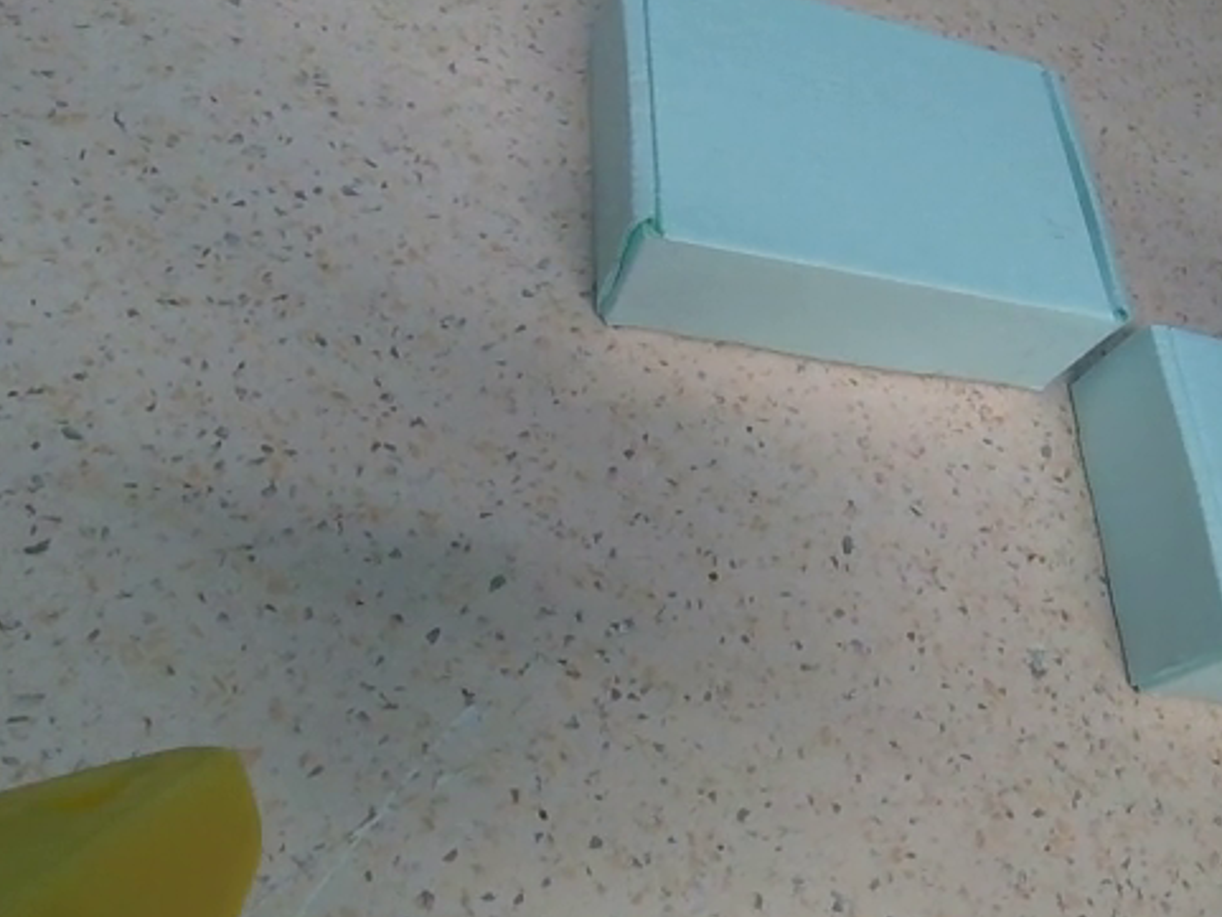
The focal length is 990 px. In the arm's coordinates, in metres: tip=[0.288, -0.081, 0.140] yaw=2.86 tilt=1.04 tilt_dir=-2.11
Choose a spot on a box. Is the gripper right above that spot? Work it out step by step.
Box: at (826, 181)
Going straight down, the gripper lands at: (484, 908)
Offset right in the picture: about 0.061 m
Offset up in the picture: about 0.179 m
Picture right, in the arm's axes = (cos(yaw), sin(yaw)) = (cos(2.86), sin(2.86)) = (-0.961, 0.278)
Picture up, in the arm's axes = (-sin(yaw), cos(yaw)) = (-0.278, -0.961)
Move = offset right * picture right + offset up * picture up = 0.061 * (-0.961, 0.278) + 0.179 * (-0.278, -0.961) = (-0.108, -0.155) m
Goal = tip + move = (0.288, -0.081) + (-0.108, -0.155) = (0.180, -0.236) m
Length of the move = sqrt((-0.108)^2 + (-0.155)^2) = 0.189 m
Lined up (within 0.02 m)? 0.189 >= 0.02, so no
